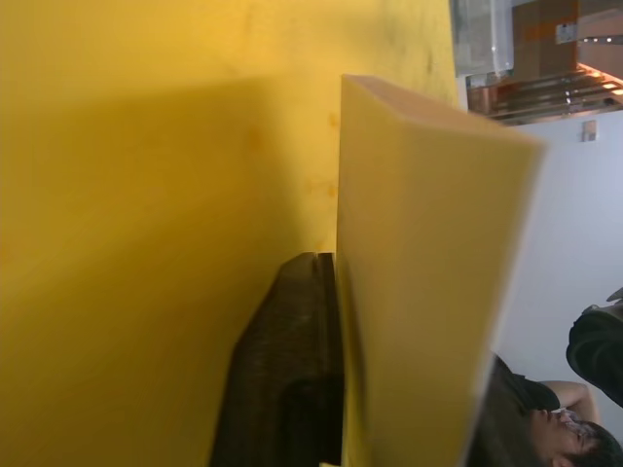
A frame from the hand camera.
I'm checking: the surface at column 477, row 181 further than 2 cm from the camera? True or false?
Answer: True
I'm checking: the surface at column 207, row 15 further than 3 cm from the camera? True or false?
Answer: True
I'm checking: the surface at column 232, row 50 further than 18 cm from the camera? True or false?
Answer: False
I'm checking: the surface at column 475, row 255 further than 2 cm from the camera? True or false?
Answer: True
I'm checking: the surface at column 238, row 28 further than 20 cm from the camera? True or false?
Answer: False
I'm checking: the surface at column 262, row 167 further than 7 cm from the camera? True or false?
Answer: True
